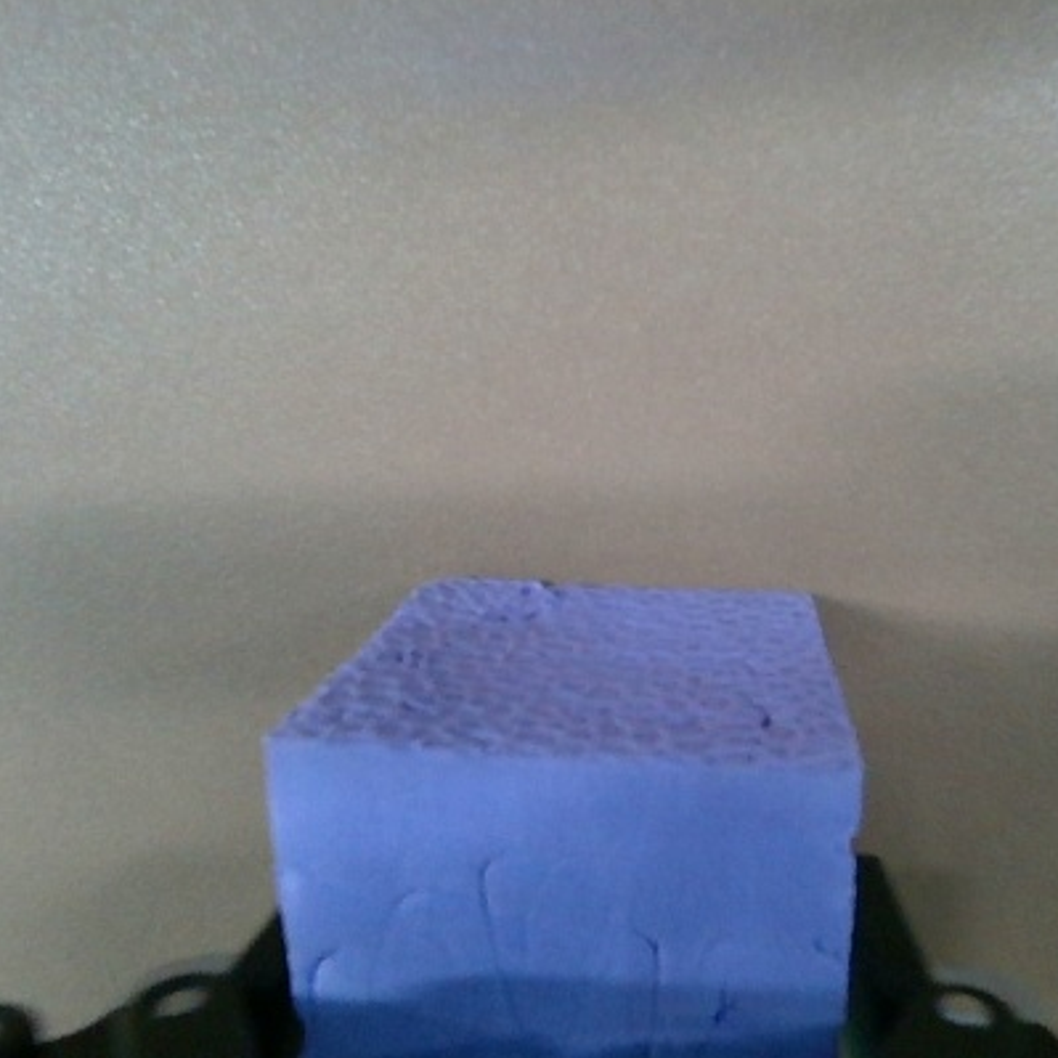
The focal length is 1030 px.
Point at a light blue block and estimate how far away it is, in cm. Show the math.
Position in the image: (566, 804)
Opposite edges: (279, 871), (852, 871)
Apparent size = 852 - 279 = 573 px
Real size ≈ 5.9 cm
Distance = focal length · real size / apparent size = 1030 · 5.9 / 573 = 10.6 cm
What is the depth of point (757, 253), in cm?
14.2
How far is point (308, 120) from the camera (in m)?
0.14
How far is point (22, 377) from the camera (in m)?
0.15
